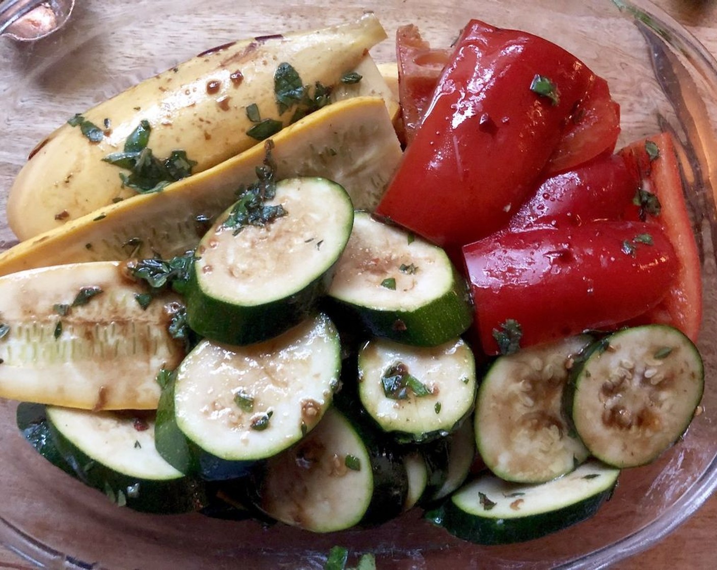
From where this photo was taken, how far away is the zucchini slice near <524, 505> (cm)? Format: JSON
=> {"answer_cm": 28.2}
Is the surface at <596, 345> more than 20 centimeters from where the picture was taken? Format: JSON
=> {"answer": true}
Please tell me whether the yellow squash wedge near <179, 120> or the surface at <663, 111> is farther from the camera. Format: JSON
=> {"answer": "surface at <663, 111>"}
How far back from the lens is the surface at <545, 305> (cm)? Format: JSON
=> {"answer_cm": 27.5}
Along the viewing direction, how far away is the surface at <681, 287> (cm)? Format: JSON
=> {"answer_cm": 30.1}
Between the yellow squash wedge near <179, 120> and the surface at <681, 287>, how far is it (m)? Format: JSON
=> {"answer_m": 0.176}
